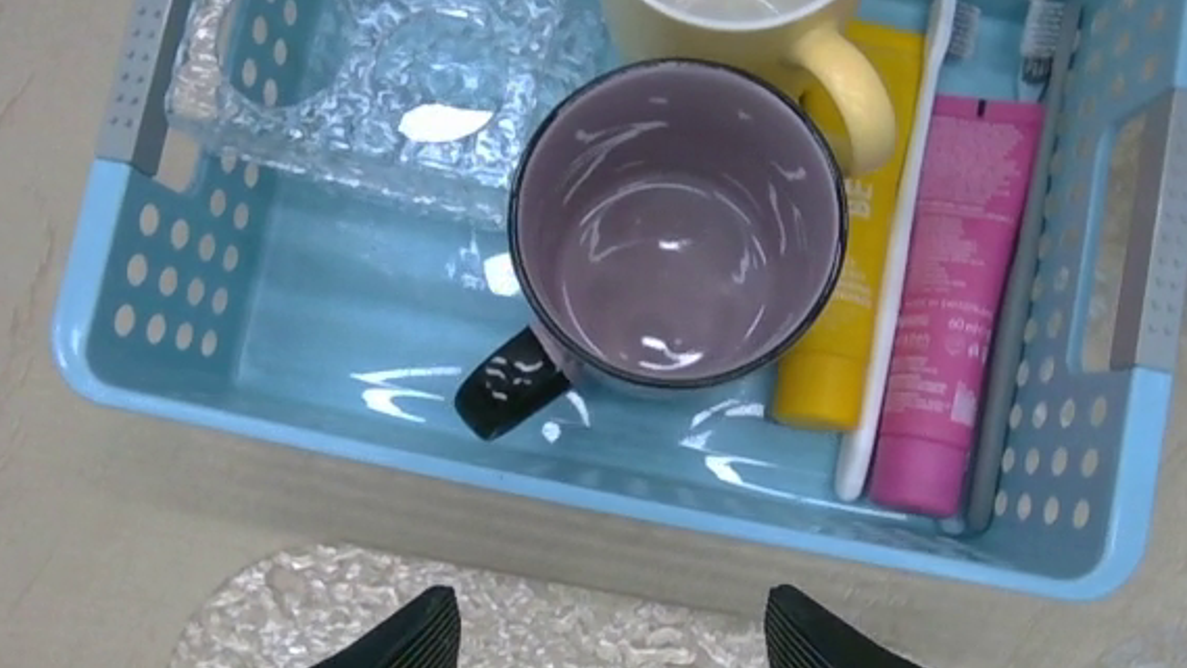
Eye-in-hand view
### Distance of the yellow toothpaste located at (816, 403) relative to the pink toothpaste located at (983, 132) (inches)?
4.6 in

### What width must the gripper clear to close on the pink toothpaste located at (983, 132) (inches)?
1.2 in

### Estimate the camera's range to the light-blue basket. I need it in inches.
12.7 in

